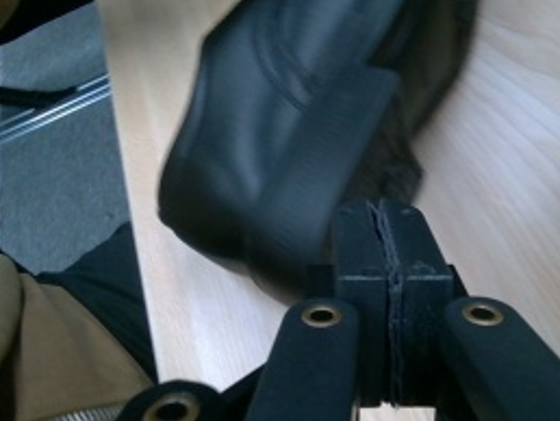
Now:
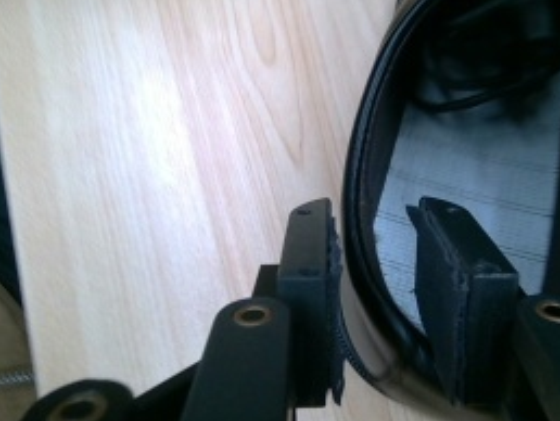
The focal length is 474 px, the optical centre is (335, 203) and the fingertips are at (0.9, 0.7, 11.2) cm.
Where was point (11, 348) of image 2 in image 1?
[132, 384]
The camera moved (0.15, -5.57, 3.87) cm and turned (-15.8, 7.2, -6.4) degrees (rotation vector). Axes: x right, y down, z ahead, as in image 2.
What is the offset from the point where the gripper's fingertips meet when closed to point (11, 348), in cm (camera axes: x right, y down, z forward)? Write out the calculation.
Same point in image 1: (132, 384)
Lens distortion: small
Without the rotation = (132, 384) rotated by (15.8, -7.2, 6.4) degrees = (59, 226)
Shift in y = 226 - 348 = -122 px
Pixels from centre = 226 - 203 = 23 px
Depth = (focal length * move down - pixels from centre * move ahead) / shift = (474 * (-5.57) - 23 * 3.87) / (-122) = (-2640.18 - 89.01) / (-122) = -2729.19 / (-122) = 22.4 cm
Right of the camera ~ -15.5 cm
Down from the camera ~ 6.9 cm
Offset = (right, down, depth) - fingertips = (-15.5, 6.9, 22.4) - (0.9, 0.7, 11.2) = (-16.4, 6.2, 11.2) cm
Between the fingers? no
